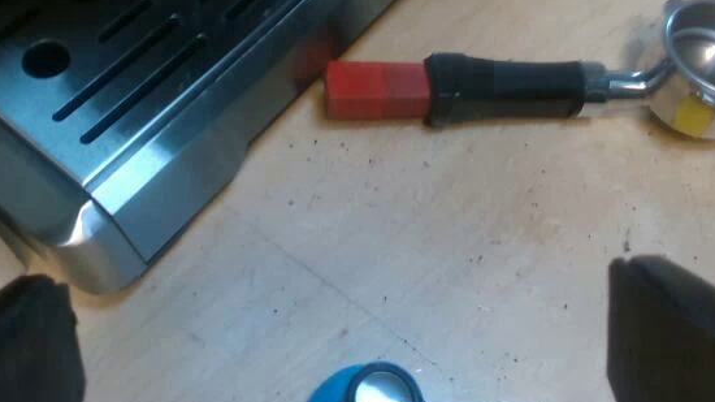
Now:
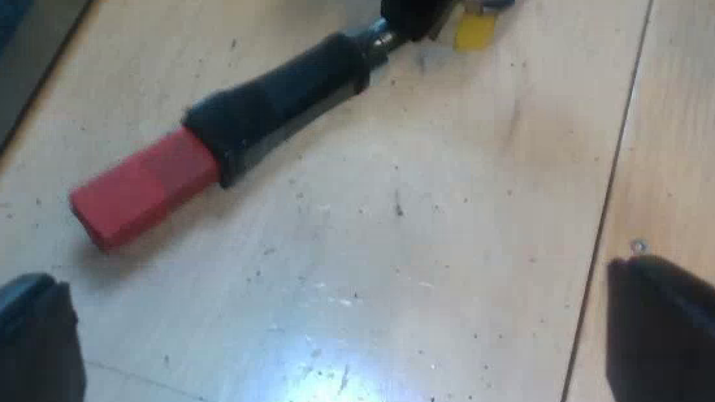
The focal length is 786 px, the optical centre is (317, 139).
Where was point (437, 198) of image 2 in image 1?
[667, 248]
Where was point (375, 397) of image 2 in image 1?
[561, 399]
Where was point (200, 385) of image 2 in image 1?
[408, 331]
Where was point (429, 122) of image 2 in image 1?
[677, 179]
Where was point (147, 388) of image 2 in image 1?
[364, 317]
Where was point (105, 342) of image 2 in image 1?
[340, 269]
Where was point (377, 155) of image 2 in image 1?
[618, 192]
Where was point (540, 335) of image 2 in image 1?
out of view
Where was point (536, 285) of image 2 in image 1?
out of view
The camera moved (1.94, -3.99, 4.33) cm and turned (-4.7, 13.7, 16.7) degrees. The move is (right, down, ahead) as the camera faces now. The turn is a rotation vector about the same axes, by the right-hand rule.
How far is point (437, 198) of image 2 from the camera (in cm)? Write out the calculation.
In image 1: (667, 248)
Lens distortion: small
Corrected for the turn = (667, 248) rotated by (4.7, -13.7, -16.7) degrees = (467, 107)
Shift in y = 107 − 198 = -91 px
Pixels from centre = 107 − 139 = -32 px
Depth = (focal length × move down − pixels from centre × move ahead) / shift = (786 × (-3.99) − (-32) × 4.33) / (-91) = (-3136.14 − (-138.56)) / (-91) = -2997.58 / (-91) = 32.9 cm
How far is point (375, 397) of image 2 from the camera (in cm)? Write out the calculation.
In image 1: (561, 399)
Lens distortion: small
Corrected for the turn = (561, 399) rotated by (4.7, -13.7, -16.7) degrees = (415, 270)
Shift in y = 270 − 397 = -127 px
Pixels from centre = 270 − 139 = 131 px
Depth = (focal length × move down − pixels from centre × move ahead) / shift = (786 × (-3.99) − 131 × 4.33) / (-127) = (-3136.14 − 567.23) / (-127) = -3703.37 / (-127) = 29.2 cm
